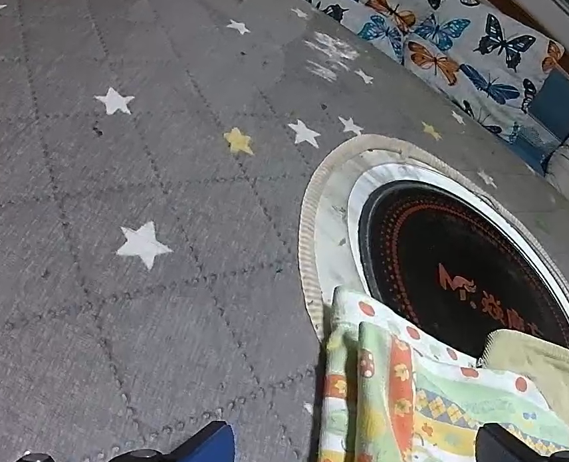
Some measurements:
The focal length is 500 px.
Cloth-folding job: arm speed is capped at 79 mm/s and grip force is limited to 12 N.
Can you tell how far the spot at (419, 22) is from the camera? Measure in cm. 167.9 cm.
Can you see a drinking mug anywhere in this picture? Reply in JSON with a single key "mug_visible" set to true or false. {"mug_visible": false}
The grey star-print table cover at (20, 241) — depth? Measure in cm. 17.3 cm.
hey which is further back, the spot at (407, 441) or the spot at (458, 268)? The spot at (458, 268).
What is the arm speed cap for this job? The arm speed is capped at 79 mm/s.
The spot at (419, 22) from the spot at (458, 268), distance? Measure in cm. 161.7 cm.
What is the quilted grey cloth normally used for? Covering and protecting a surface
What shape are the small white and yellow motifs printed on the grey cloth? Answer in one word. Star
